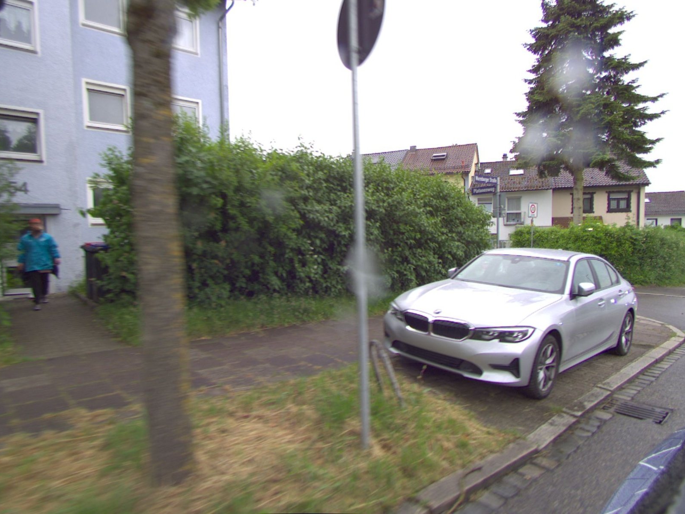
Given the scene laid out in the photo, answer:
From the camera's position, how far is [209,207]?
6.40 m

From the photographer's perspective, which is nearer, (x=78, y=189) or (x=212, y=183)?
(x=212, y=183)

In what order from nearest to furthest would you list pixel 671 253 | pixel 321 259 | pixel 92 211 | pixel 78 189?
1. pixel 92 211
2. pixel 321 259
3. pixel 78 189
4. pixel 671 253

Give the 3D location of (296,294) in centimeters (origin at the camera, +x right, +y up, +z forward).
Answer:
(-92, -72, 837)

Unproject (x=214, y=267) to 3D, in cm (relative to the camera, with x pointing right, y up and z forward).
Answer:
(-211, -17, 685)

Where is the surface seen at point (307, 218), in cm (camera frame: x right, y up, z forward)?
(-67, 69, 789)

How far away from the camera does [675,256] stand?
60.7 feet

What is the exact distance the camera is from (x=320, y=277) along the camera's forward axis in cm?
842

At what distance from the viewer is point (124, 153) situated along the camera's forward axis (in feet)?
21.8

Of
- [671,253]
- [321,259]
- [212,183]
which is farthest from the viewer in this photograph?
[671,253]

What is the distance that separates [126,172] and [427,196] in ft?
22.9

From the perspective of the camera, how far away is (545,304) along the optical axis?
4572 millimetres

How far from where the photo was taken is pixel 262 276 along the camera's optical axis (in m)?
7.75

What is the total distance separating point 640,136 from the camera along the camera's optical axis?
81.9 ft

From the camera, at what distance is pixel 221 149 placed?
6126 millimetres

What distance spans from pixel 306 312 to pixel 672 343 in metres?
5.89

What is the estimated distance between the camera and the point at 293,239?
24.5 ft

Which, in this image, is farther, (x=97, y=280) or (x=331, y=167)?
(x=331, y=167)

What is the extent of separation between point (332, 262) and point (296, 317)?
1775mm

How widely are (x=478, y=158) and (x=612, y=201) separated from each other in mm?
11668

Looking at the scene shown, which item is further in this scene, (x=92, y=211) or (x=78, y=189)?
(x=78, y=189)

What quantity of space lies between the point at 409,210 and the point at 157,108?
25.8 feet

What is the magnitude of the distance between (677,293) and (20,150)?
21.1 meters
